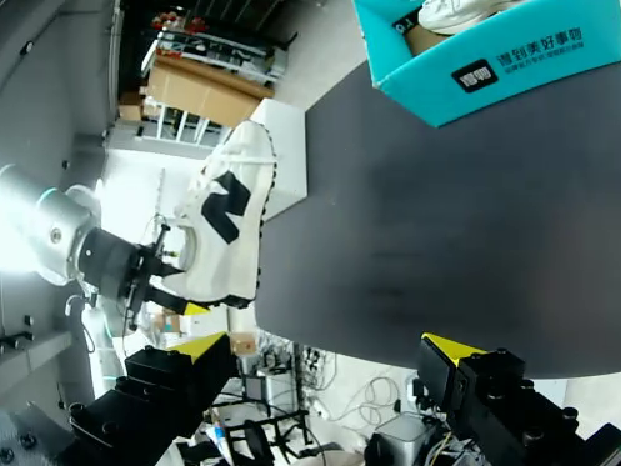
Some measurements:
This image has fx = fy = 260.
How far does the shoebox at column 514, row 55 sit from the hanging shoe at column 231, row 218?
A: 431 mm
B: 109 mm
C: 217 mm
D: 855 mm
A
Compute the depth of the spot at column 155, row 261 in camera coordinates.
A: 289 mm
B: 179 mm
A
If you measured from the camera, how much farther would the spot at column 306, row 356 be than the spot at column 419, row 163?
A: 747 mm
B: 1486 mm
B
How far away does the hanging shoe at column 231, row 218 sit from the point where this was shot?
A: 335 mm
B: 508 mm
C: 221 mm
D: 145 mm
A
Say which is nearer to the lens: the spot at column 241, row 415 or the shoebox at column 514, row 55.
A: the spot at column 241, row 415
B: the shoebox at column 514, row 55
B
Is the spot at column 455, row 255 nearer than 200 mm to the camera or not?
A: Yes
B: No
B
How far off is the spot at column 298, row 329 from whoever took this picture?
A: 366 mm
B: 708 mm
B
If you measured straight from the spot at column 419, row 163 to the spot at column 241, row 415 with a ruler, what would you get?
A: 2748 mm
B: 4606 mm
A
